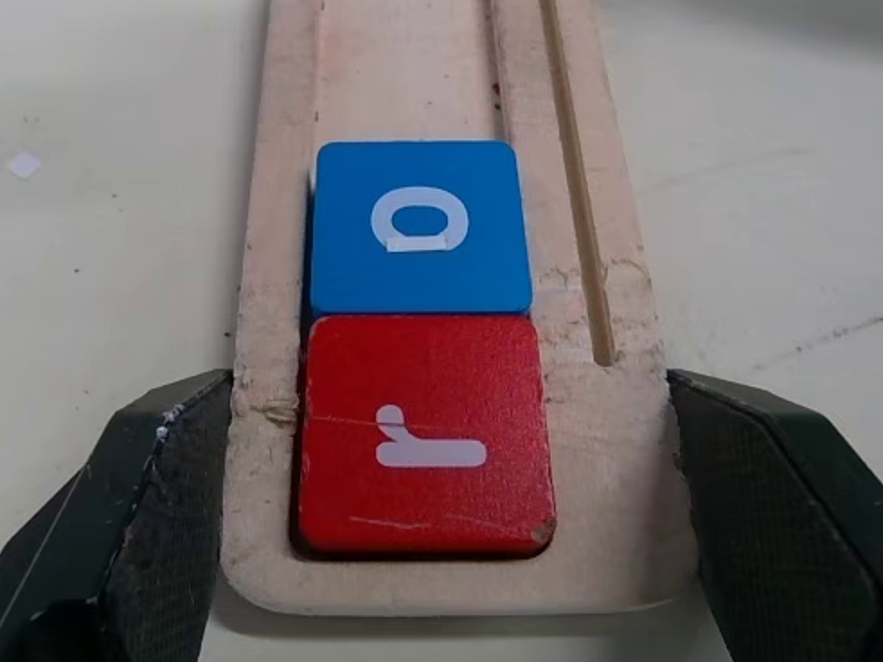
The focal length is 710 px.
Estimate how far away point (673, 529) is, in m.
0.089
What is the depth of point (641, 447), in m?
0.095
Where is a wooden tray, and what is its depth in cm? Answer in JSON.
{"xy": [427, 24], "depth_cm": 13.8}
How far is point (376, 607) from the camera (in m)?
0.084
